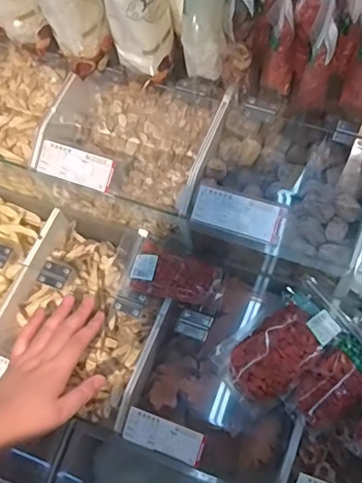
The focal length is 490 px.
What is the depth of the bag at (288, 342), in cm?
56.1
